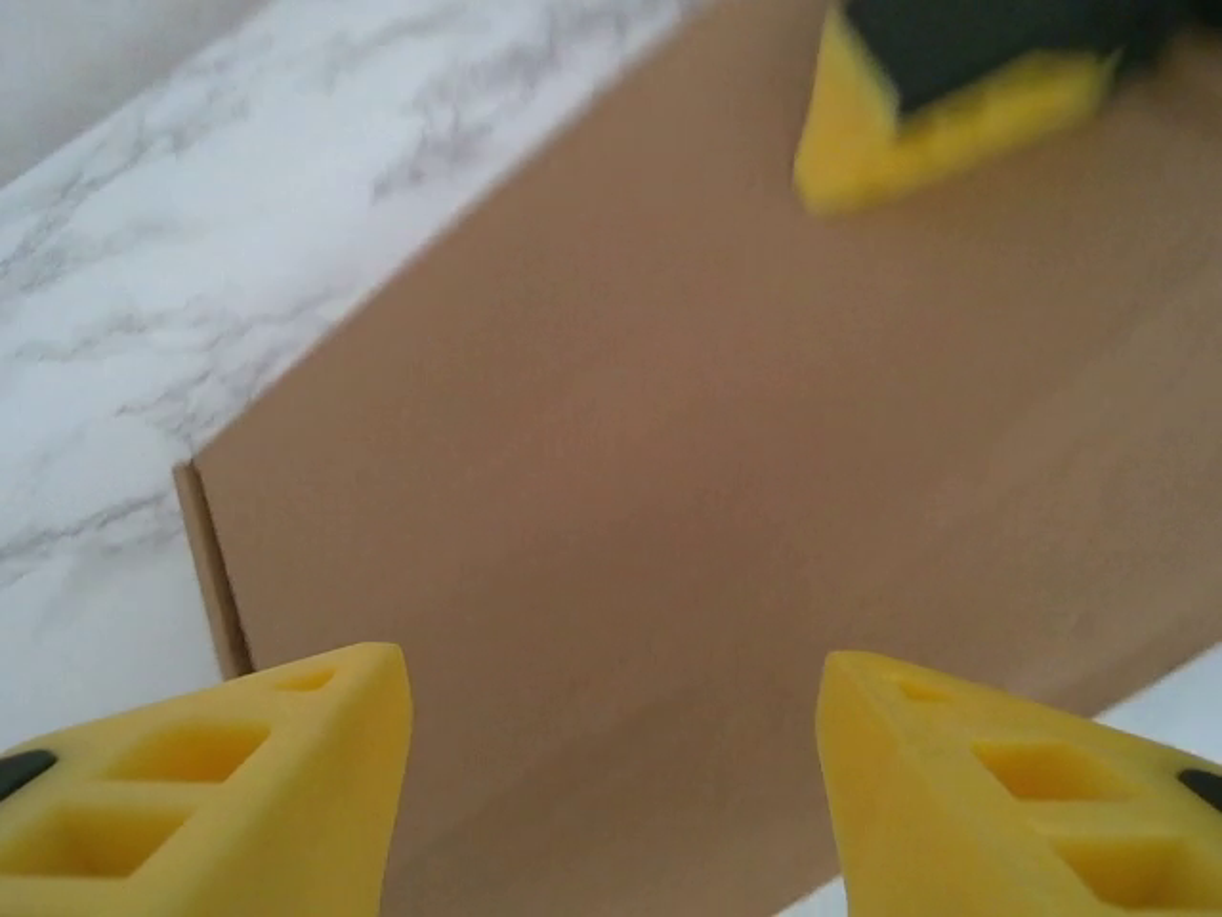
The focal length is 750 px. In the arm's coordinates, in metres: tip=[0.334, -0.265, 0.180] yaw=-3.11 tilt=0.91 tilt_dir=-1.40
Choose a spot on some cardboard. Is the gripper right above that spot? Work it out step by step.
Cardboard: pixel (673, 438)
Going straight down, the gripper lands at: (681, 717)
Gap right in the picture ≈ 0.000 m
Gap up in the picture ≈ 0.066 m
Picture right, in the arm's axes = (cos(yaw), sin(yaw)) = (cos(-3.11), sin(-3.11)) = (-1.000, -0.032)
Picture up, in the arm's axes = (-sin(yaw), cos(yaw)) = (0.032, -1.000)
Move = gap right × picture right + gap up × picture up = 0.000 × (-1.000, -0.032) + 0.066 × (0.032, -1.000) = (0.002, -0.066) m
Target = tip + move = (0.334, -0.265) + (0.002, -0.066) = (0.336, -0.331) m
Length of the move = √(0.002² + (-0.066)²) = 0.066 m
Lined up (within 0.02 m)? 0.066 ≥ 0.02, so no
